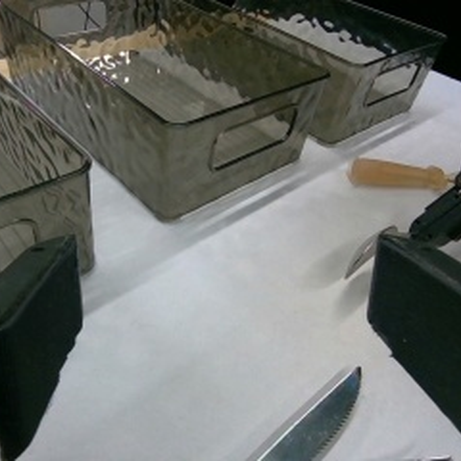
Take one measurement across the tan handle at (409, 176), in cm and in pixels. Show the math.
Actual size: about 8.1 cm
Edges: (350, 170), (446, 180)
Size in the image = sqrt((446 - 350)^2 + (180 - 170)^2) = 97 px
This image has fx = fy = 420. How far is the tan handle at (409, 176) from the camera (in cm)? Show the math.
Distance = focal length * actual size / size in the image = 420 * 8.1 / 97 = 35.1 cm
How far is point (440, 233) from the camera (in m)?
0.26
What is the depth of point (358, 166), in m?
0.34
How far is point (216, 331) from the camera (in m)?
0.23
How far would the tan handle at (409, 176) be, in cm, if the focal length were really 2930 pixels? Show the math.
Distance = focal length * actual size / size in the image = 2930 * 8.1 / 97 = 244.7 cm
